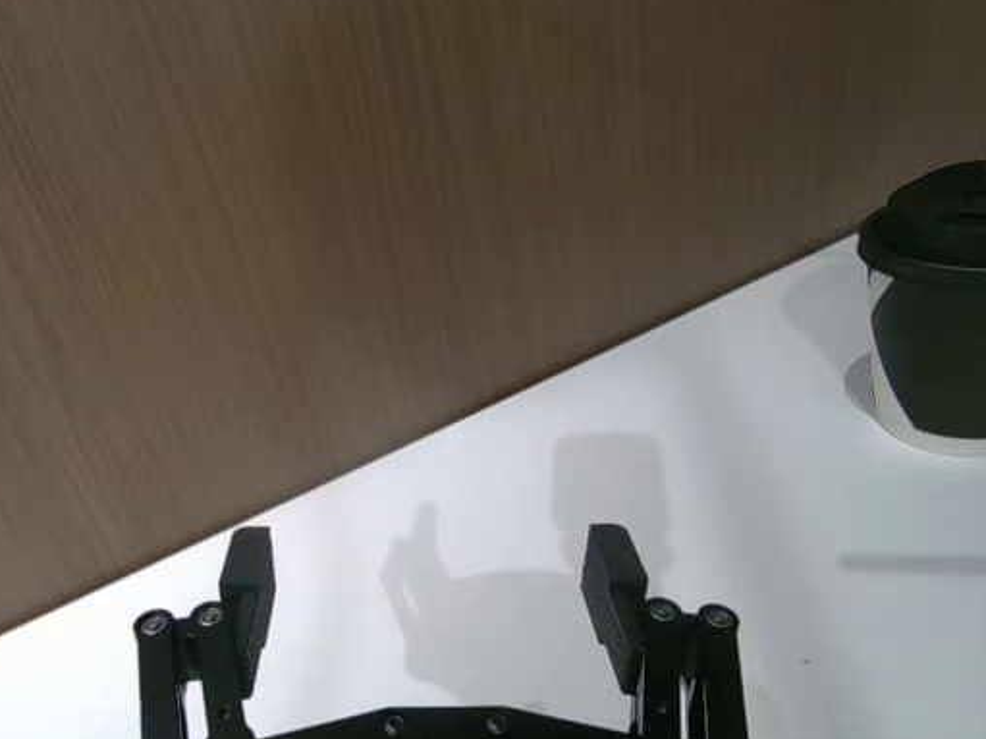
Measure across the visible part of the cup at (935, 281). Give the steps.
Physical span ≈ 12.1 cm
Endpoints: (935, 170), (935, 450)
Span in the image = 450 − 170 = 280 px
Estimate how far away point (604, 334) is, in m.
0.470
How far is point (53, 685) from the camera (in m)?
0.311
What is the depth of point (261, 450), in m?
0.382
